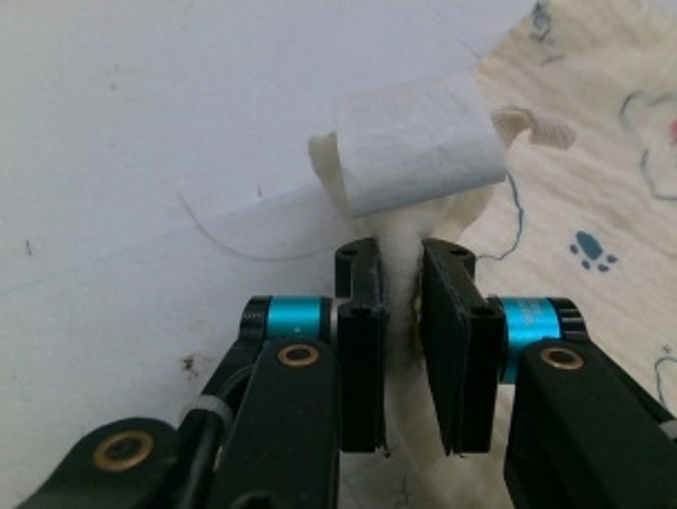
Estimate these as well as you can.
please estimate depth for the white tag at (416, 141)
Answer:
roughly 9.8 cm
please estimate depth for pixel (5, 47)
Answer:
roughly 18.1 cm
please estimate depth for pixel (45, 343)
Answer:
roughly 12.0 cm
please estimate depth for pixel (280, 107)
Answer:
roughly 18.0 cm
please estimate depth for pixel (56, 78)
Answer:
roughly 17.5 cm
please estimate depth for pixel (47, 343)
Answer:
roughly 12.0 cm
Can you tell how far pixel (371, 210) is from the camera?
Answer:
roughly 10.3 cm
